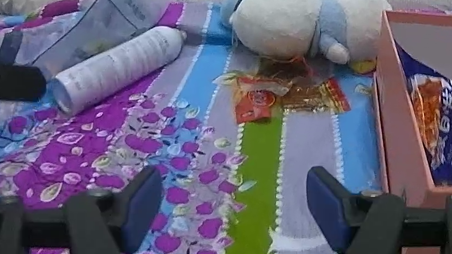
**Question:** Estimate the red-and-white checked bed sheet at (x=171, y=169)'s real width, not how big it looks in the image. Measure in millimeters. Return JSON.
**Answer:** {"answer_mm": null}

**Question:** The white spray can at (x=118, y=70): how wide (millimeters)? Return JSON.
**Answer:** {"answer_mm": 56}

